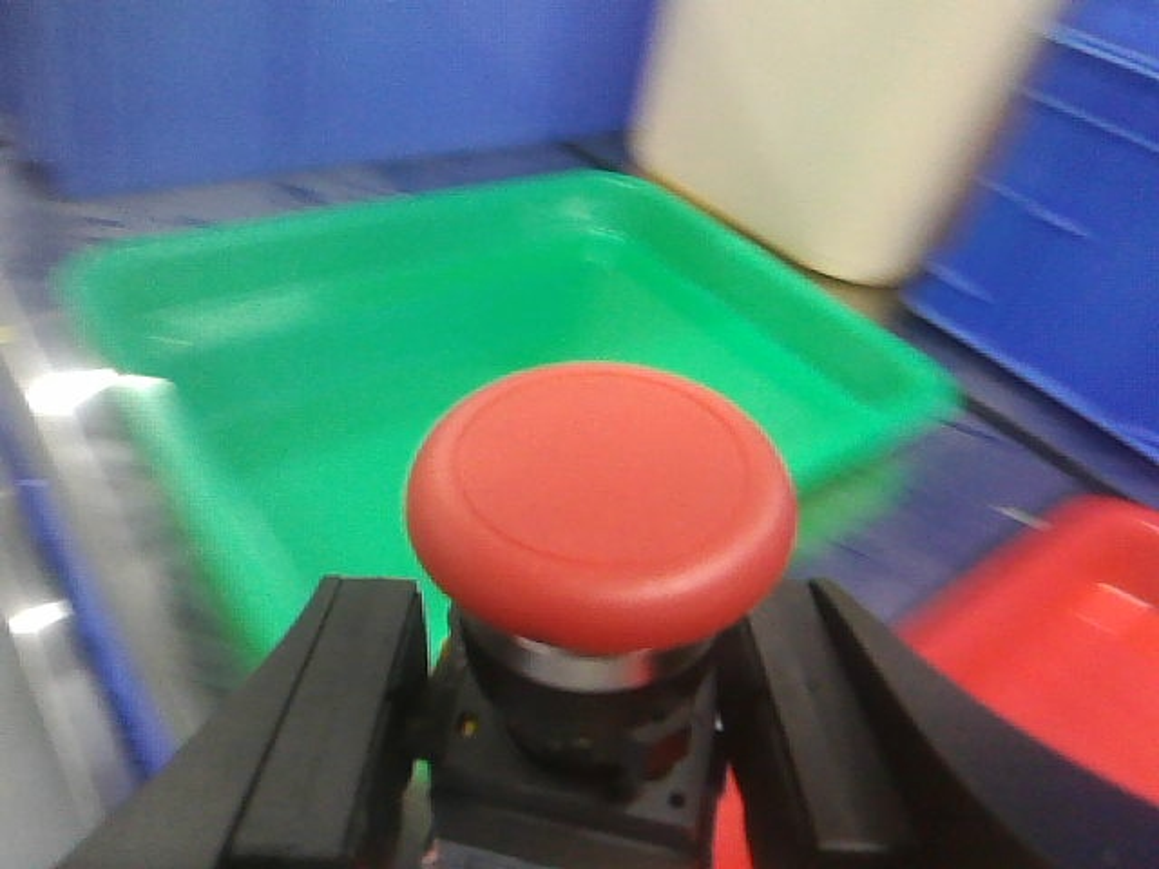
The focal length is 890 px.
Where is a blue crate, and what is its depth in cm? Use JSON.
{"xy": [147, 91], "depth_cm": 46.0}
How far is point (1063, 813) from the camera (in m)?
0.07
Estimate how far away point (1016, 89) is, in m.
0.47
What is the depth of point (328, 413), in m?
0.37
